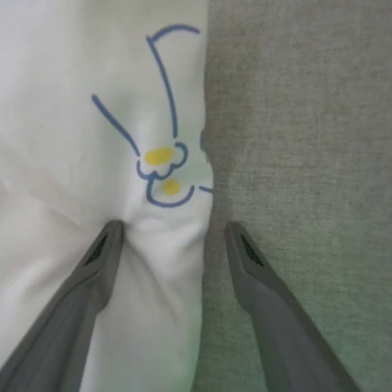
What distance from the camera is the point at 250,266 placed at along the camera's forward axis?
87mm

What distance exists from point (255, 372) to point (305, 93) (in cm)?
10.4

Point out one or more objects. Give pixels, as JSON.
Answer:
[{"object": "small logo", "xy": [162, 163]}]

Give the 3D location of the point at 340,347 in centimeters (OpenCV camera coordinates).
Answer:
(4.8, 5.1, 9.2)

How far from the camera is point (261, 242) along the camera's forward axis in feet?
0.325

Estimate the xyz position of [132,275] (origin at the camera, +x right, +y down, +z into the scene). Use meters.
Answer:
(-0.023, 0.028, 0.092)

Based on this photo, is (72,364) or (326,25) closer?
(72,364)

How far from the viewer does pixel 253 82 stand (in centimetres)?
10.8

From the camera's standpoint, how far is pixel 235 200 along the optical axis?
4.03 inches

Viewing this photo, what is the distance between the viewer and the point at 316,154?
0.100 meters

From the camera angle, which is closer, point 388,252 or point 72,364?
point 72,364

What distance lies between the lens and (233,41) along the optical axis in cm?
11.3

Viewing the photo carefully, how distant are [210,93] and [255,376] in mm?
108

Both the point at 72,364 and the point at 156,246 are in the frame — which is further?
the point at 156,246

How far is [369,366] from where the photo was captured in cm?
9.0

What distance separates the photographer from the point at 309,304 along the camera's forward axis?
95 mm

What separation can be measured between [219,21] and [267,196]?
0.079 metres
